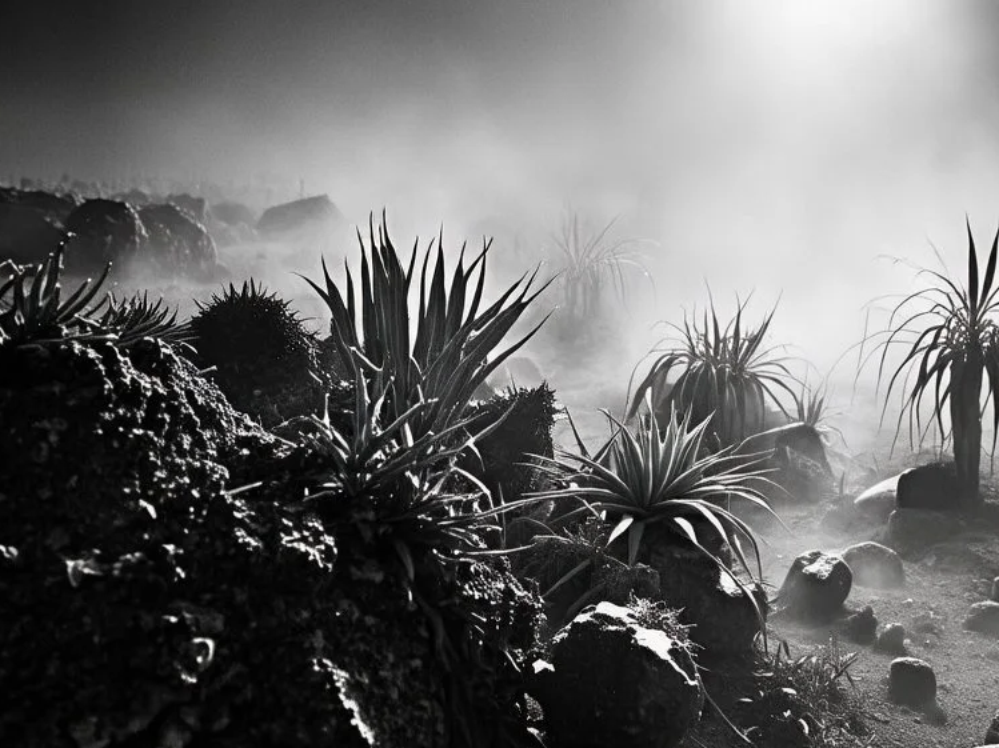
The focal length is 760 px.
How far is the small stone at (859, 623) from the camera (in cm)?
543.0
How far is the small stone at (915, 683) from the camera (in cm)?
454.7
